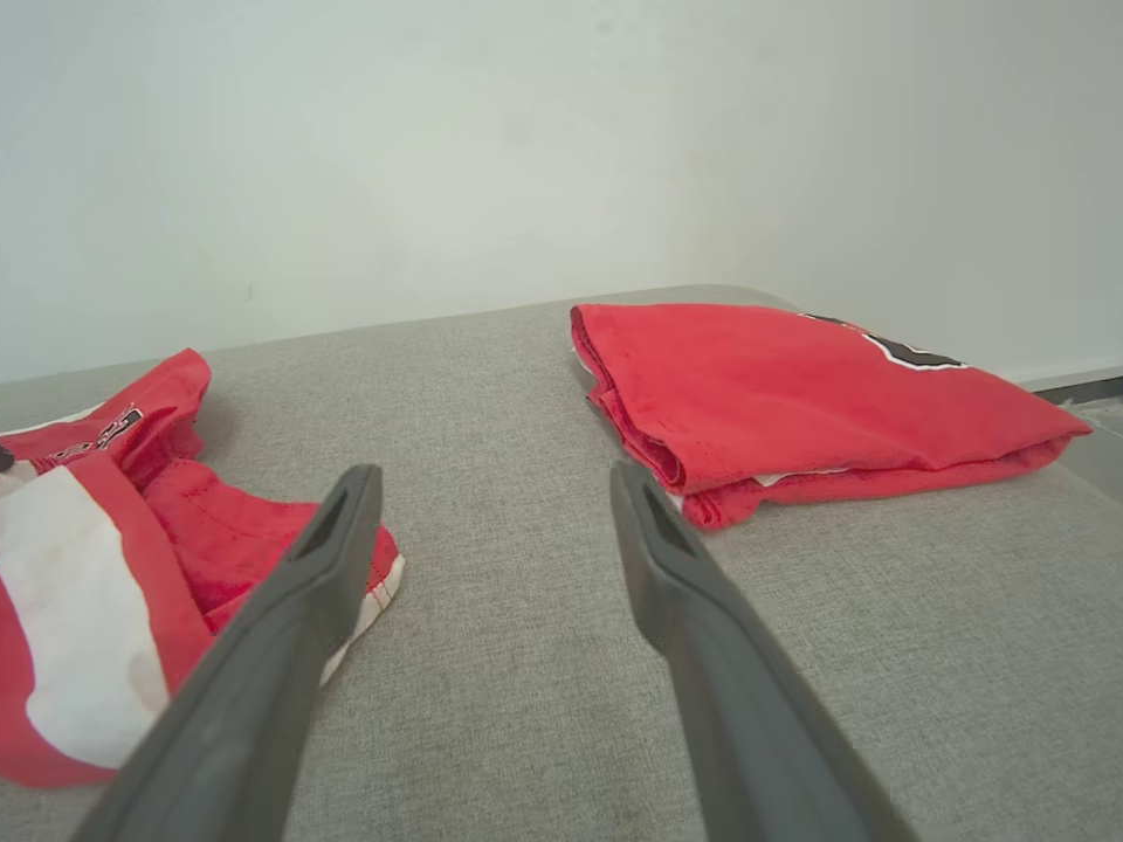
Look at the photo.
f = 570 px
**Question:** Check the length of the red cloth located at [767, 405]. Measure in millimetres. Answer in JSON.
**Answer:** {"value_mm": 224}

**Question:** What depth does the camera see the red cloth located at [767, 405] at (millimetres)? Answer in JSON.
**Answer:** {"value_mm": 269}

